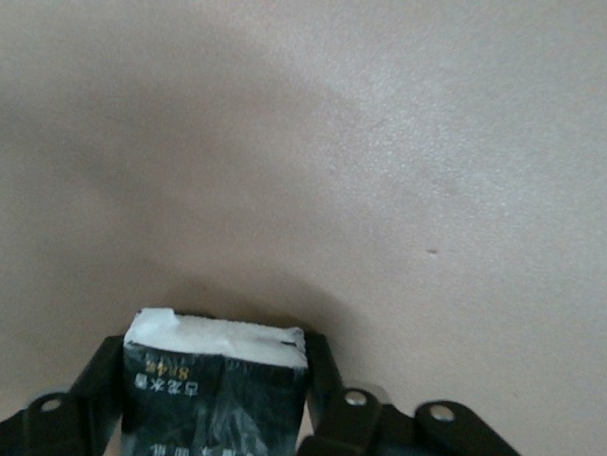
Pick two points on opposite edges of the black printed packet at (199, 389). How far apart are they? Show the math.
Physical span ≈ 4.9 cm
Endpoints: (125, 388), (305, 392)
Span in the image = sqrt((305 - 125)^2 + (392 - 388)^2) = 180 px
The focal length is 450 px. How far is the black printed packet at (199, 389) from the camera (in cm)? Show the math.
Depth = focal length * physical span / span in the image = 450 * 4.9 / 180 = 12.2 cm
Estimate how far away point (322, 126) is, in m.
0.137
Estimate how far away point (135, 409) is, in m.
0.122
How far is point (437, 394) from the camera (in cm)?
15.0
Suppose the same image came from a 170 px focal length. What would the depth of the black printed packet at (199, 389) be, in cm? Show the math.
Depth = focal length * physical span / span in the image = 170 * 4.9 / 180 = 4.6 cm
